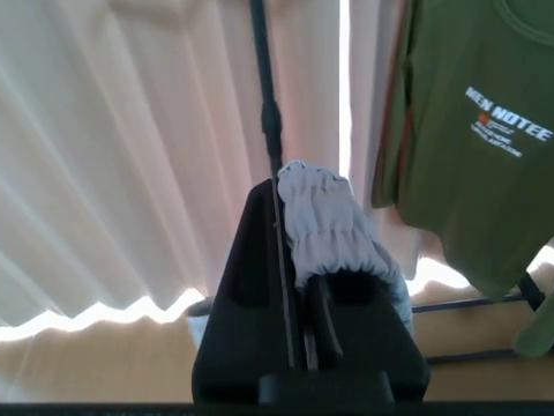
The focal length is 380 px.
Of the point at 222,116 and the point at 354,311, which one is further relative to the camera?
the point at 222,116

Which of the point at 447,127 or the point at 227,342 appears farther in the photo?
the point at 447,127

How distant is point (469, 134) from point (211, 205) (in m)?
0.638

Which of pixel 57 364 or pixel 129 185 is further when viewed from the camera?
pixel 57 364

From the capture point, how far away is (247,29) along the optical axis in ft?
2.305

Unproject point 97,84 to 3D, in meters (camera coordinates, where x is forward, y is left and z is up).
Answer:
(0.761, 0.374, 0.256)

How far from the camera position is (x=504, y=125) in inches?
24.79

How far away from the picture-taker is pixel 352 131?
85.6 centimetres

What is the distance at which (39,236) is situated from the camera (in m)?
1.040

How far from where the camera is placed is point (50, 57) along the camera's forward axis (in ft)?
2.294

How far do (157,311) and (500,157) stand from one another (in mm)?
1220

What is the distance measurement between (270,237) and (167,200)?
942mm

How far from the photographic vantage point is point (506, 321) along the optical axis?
3.955ft

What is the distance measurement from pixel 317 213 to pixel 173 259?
1203 mm

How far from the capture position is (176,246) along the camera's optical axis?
1.181 meters

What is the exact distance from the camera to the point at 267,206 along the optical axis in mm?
112

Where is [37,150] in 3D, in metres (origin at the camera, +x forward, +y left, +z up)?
(0.847, 0.561, 0.134)

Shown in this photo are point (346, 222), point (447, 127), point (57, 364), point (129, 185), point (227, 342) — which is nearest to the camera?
point (227, 342)

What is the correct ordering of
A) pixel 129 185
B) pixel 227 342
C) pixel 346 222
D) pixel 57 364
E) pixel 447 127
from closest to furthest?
pixel 227 342 → pixel 346 222 → pixel 447 127 → pixel 129 185 → pixel 57 364

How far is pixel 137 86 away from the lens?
0.733 m

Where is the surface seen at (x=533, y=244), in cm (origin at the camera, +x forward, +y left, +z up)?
(67.9, -44.9, -6.4)

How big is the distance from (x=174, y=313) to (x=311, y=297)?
4.641 feet

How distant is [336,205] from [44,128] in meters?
0.863
